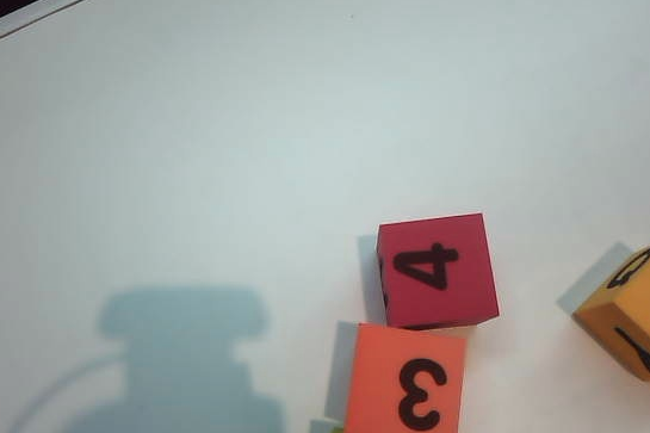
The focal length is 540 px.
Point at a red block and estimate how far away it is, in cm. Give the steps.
Pixel: (437, 278)
Endpoints: (382, 280), (491, 266)
Size in pixels = √((491 - 382)² + (280 - 266)²) = 110 px
True size ≈ 5.2 cm
Distance = focal length · true size / size in pixels = 540 · 5.2 / 110 = 25.5 cm
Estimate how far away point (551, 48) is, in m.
0.335
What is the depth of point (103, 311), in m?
0.312
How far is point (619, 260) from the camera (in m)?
0.303
